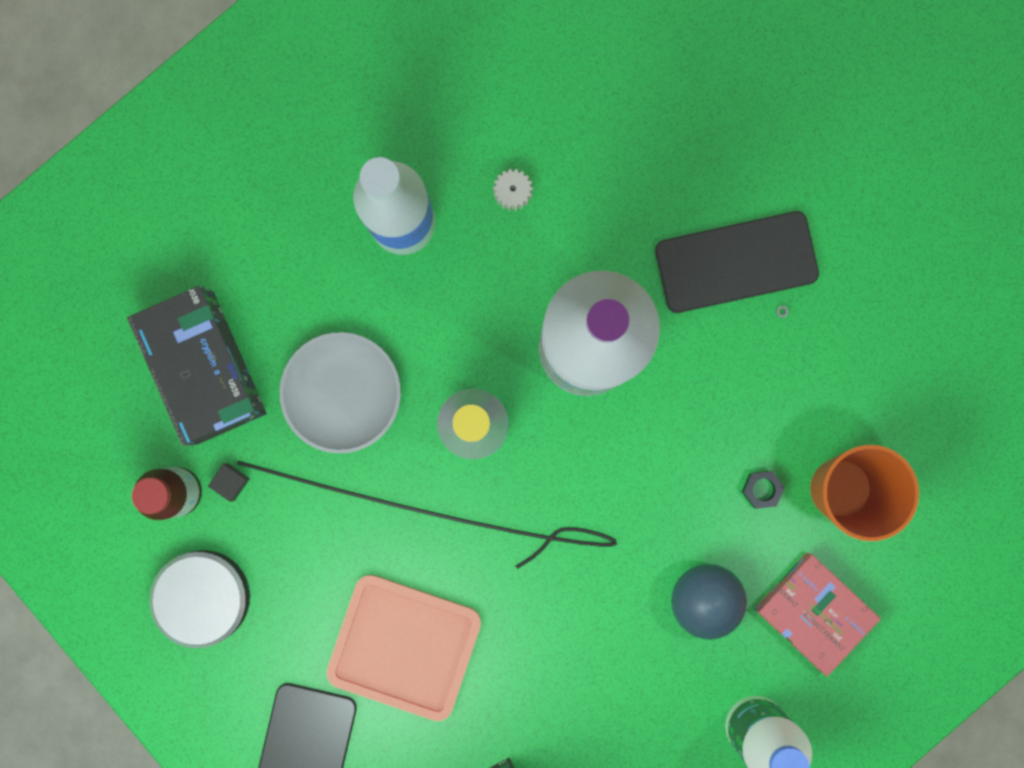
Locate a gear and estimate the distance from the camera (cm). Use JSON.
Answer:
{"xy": [509, 184], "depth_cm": 133.1}

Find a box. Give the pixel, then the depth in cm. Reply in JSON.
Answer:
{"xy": [196, 365], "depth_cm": 128.2}

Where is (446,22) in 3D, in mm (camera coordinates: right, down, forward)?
(-61, -334, 1357)

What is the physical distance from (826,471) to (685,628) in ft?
0.616

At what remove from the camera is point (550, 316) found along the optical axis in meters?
1.106

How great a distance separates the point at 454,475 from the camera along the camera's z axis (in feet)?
4.400

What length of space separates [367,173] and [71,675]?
1.380 metres

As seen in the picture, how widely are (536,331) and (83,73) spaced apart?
1222mm

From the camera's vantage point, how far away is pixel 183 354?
1283mm

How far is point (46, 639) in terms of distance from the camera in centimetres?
223.0

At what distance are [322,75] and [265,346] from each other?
25.6 centimetres

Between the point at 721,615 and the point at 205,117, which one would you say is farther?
the point at 205,117

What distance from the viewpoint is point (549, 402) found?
1.344m

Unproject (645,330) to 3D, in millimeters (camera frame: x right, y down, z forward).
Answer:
(99, -40, 1089)

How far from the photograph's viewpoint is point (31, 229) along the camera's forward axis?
1351mm

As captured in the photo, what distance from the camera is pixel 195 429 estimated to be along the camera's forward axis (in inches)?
50.40

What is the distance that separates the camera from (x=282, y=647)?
133.6 cm
